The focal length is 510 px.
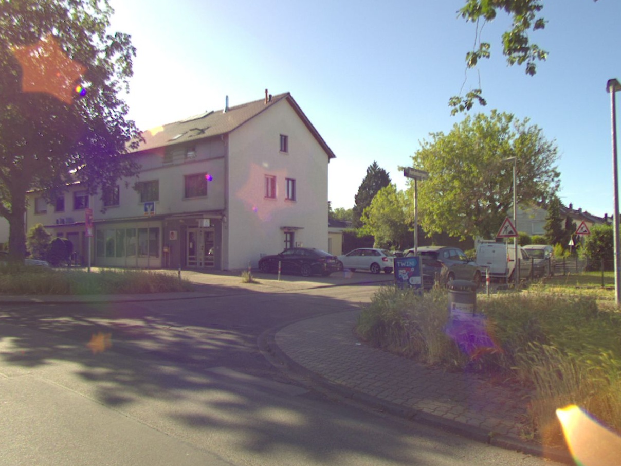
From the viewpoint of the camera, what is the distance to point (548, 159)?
1713 inches

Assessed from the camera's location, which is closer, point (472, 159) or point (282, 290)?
point (282, 290)

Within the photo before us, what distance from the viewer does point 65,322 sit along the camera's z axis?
1034 centimetres

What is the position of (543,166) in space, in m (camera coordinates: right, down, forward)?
(18.71, -5.20, 41.62)

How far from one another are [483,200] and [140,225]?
26939mm

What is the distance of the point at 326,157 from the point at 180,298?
67.7ft

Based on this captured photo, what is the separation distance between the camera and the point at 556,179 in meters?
43.4

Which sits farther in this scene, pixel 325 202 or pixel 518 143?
pixel 518 143

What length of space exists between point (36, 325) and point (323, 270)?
16720mm

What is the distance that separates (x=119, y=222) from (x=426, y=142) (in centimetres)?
2318

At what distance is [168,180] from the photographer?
30956mm

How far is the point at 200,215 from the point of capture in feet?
88.2

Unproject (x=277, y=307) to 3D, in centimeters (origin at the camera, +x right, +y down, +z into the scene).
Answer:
(-83, 184, 1296)

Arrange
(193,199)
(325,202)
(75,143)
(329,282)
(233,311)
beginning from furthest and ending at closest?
(325,202) → (193,199) → (329,282) → (75,143) → (233,311)

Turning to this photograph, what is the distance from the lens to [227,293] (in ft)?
58.3

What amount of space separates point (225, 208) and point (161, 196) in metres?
6.00

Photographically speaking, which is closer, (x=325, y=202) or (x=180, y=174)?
(x=180, y=174)

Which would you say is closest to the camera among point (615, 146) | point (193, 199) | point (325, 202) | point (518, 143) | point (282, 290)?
point (615, 146)

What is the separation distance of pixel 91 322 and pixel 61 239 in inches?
1136

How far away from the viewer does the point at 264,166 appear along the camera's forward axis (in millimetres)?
29891

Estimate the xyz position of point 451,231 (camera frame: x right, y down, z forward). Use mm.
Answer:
(12404, -141, 45552)

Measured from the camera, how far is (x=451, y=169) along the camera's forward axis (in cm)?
4066

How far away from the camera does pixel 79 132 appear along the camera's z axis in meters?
18.0
